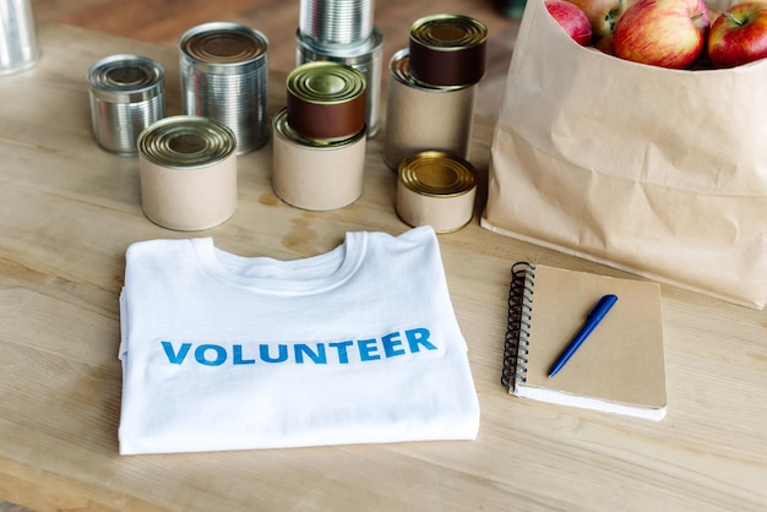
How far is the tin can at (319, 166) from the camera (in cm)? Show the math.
Edge pixels: (286, 108), (286, 203)
Actual size: about 10.9 cm
Apparent size = 203 - 108 = 95 px
Focal length: about 930 px
Depth = focal length * actual size / apparent size = 930 * 10.9 / 95 = 106.7 cm
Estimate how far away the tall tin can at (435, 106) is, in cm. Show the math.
Edge pixels: (396, 52), (396, 170)
Actual size: about 14.1 cm
Apparent size = 170 - 52 = 118 px
Depth = focal length * actual size / apparent size = 930 * 14.1 / 118 = 111.1 cm
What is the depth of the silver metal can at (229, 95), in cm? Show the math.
Edge pixels: (237, 23), (237, 154)
Actual size: about 15.9 cm
Apparent size = 154 - 23 = 131 px
Depth = focal length * actual size / apparent size = 930 * 15.9 / 131 = 112.9 cm
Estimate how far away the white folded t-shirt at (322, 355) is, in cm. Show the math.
Edge pixels: (118, 355), (465, 339)
Actual size: about 32.7 cm
Apparent size = sqrt((465 - 118)^2 + (355 - 339)^2) = 347 px
Depth = focal length * actual size / apparent size = 930 * 32.7 / 347 = 87.6 cm
